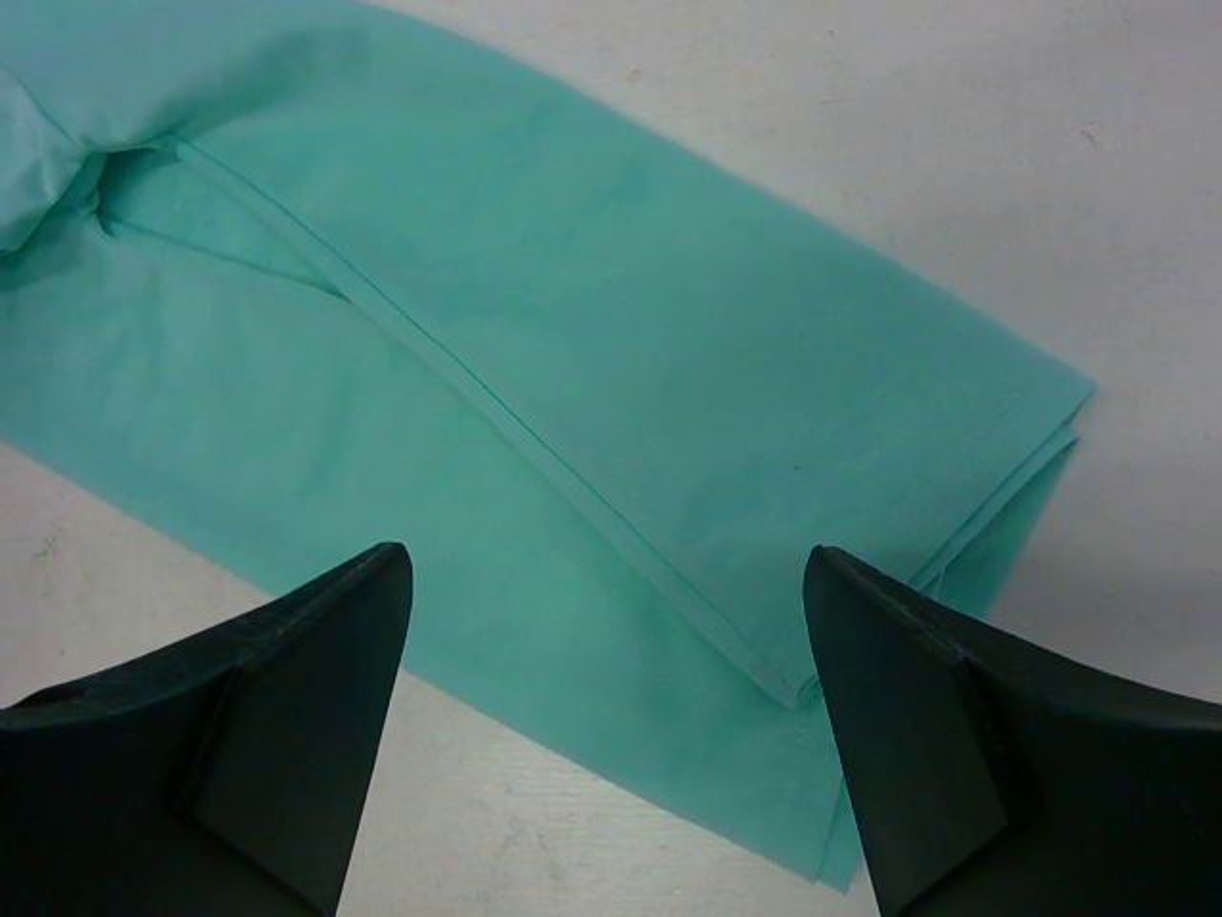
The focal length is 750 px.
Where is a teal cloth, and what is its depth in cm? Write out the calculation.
Location: (350, 285)
Edge pixels: (370, 541), (600, 108)
Size in pixels = sqrt((600 - 370)^2 + (541 - 108)^2) = 490 px
Actual size: about 18.0 cm
Depth = focal length * actual size / size in pixels = 750 * 18.0 / 490 = 27.6 cm
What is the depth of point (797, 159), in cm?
24.8
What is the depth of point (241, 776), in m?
0.084
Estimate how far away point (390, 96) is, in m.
0.292
